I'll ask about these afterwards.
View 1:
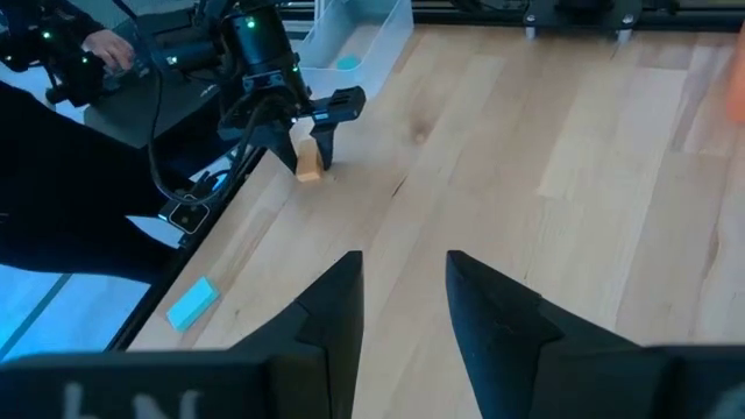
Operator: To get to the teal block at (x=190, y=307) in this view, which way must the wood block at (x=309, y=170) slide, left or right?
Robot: Left
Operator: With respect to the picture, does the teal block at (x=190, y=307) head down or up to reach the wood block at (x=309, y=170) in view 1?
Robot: Up
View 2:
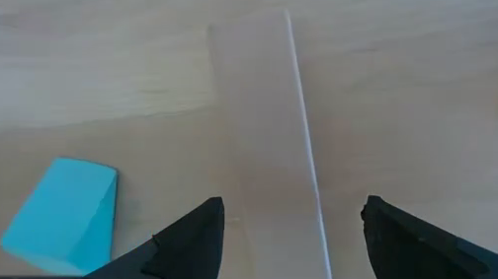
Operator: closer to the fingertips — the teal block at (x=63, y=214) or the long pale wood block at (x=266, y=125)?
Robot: The long pale wood block
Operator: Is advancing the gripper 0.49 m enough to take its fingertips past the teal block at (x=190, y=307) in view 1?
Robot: Yes
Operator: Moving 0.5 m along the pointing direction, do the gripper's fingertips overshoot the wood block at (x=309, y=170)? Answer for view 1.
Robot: Yes
